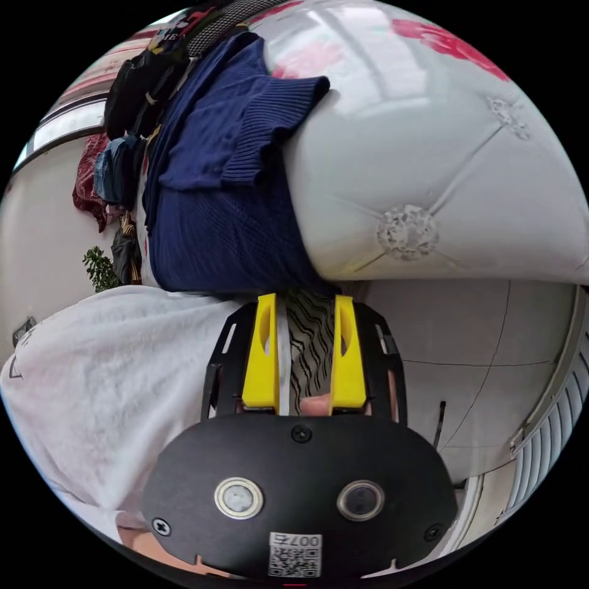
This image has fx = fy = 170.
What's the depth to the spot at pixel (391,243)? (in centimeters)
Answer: 8.0 centimeters
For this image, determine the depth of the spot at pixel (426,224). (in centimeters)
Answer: 6.4 centimeters
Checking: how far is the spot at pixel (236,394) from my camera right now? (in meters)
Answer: 0.061 meters
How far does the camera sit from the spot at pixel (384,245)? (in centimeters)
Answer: 8.3 centimeters
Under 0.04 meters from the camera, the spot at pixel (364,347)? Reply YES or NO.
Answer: NO
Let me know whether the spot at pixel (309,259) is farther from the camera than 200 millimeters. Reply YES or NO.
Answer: NO
